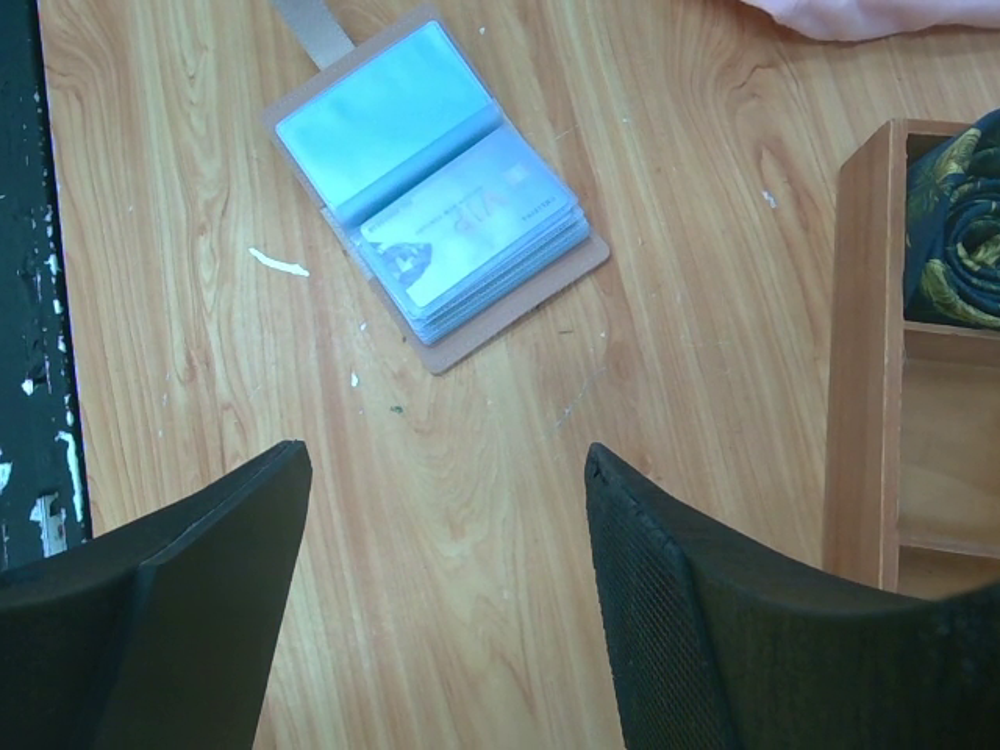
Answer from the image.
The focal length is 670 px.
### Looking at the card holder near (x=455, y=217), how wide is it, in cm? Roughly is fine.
10 centimeters.

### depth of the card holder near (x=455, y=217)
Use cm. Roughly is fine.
31 centimeters.

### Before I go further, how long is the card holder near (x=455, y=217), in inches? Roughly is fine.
6 inches.

